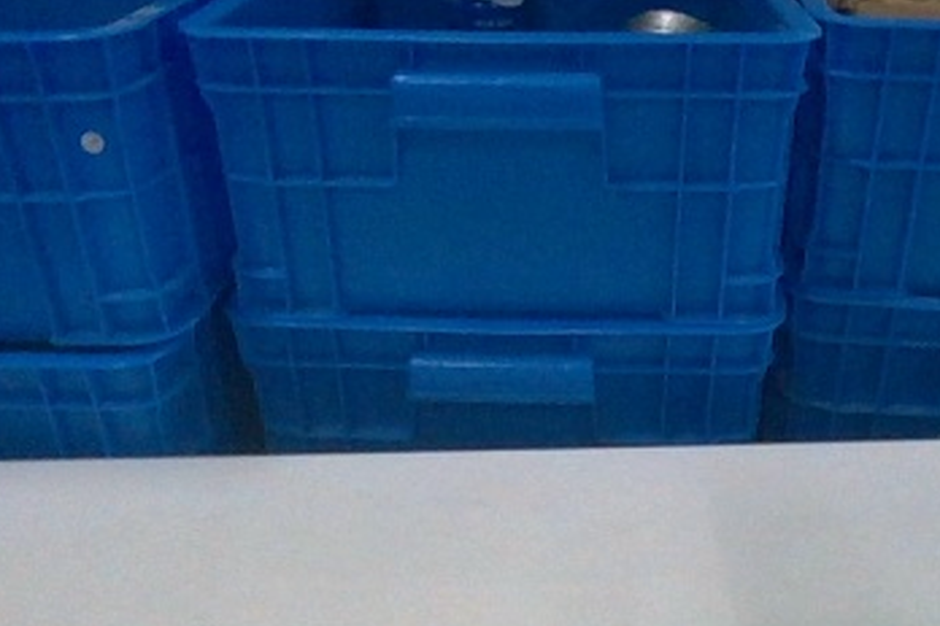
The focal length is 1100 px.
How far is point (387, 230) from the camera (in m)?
0.588
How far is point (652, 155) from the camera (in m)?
0.564
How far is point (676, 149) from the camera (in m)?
0.563
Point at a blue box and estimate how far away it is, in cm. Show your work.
Pixel: (576, 165)
Edges: (216, 116), (789, 121)
Span in the image = √((789 - 216)² + (121 - 116)²) = 573 px
Actual span ≈ 29.1 cm
Depth = focal length · actual span / span in the image = 1100 · 29.1 / 573 = 55.9 cm
